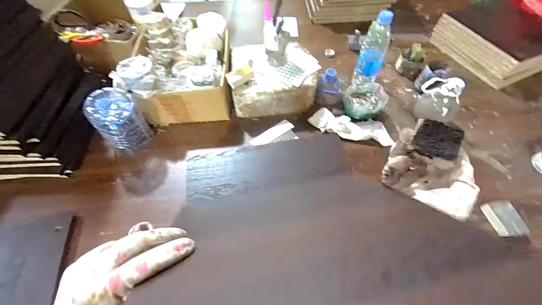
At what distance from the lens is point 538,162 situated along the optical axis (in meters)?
0.575

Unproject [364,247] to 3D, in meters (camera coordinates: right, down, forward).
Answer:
(0.078, 0.079, 0.192)

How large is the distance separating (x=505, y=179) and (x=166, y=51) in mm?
947

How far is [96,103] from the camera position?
0.496 meters

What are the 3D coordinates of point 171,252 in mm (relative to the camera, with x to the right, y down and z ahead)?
(-89, 89, 206)

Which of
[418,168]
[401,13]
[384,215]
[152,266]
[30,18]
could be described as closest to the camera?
[152,266]

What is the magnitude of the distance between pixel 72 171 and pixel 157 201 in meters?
0.233

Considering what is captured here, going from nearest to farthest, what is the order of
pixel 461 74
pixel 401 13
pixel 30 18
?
pixel 30 18, pixel 461 74, pixel 401 13

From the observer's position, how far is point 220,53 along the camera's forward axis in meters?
0.606

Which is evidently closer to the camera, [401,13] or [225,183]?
[225,183]

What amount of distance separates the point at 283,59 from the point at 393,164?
17.54 inches

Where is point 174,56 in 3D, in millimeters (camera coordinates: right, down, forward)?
(-282, -279, 675)

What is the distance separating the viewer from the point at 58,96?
0.548m

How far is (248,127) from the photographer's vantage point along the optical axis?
0.653m

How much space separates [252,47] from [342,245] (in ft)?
1.996

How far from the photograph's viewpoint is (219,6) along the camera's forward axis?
39.36 inches

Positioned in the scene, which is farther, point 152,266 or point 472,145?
point 472,145

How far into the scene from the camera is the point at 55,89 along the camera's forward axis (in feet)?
1.766

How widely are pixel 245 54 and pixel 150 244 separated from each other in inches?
22.64

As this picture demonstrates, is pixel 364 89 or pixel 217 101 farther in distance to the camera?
pixel 364 89

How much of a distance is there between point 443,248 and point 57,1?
1.293m

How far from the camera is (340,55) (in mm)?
824

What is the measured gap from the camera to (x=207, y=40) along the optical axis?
24.97 inches
